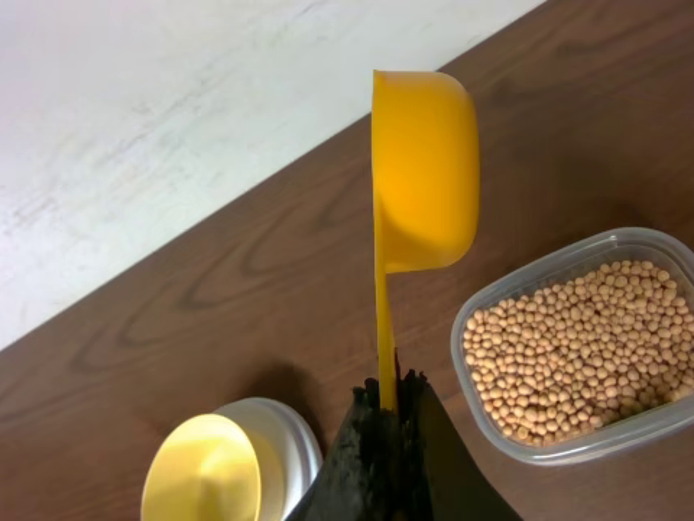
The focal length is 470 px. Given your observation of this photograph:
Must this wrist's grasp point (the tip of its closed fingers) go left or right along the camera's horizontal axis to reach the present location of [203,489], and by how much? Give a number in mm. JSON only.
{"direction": "left", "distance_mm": 129}

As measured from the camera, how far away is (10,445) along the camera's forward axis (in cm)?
64.9

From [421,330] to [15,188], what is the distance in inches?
17.74

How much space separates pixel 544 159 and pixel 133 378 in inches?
20.33

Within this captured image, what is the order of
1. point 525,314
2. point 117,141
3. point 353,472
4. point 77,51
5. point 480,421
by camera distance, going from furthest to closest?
point 117,141 > point 77,51 > point 525,314 > point 480,421 > point 353,472

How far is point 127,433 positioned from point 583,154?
1.832 ft

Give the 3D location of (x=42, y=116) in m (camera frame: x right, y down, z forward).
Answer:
(-0.285, -0.136, 0.459)

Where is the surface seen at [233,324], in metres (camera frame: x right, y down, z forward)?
(-0.124, 0.071, 0.528)

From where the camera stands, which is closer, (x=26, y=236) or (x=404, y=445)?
(x=404, y=445)

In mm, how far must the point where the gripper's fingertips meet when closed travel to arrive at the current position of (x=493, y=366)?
226

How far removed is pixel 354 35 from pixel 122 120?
0.247 meters

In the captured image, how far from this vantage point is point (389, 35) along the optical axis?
1.557 ft

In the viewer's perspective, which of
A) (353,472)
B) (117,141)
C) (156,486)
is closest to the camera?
(353,472)

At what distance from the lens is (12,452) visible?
64.2 centimetres

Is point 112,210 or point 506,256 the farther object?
point 112,210

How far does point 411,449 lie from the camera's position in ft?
0.243

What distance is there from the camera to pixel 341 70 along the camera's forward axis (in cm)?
49.5

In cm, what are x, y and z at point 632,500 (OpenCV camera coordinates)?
(18.6, 15.6, 29.0)

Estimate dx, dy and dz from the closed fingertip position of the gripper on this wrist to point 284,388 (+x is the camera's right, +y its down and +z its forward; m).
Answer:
(-0.067, 0.090, 0.368)

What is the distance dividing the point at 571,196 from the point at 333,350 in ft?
0.841

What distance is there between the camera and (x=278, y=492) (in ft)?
1.189

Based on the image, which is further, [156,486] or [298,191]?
[298,191]

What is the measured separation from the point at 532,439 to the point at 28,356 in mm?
718

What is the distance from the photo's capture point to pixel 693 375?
10.56 inches

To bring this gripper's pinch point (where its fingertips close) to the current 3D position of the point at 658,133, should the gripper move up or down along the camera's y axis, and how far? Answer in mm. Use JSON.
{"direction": "up", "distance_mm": 140}

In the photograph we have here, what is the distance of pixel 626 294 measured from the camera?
295 mm

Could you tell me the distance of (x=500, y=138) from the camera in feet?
1.461
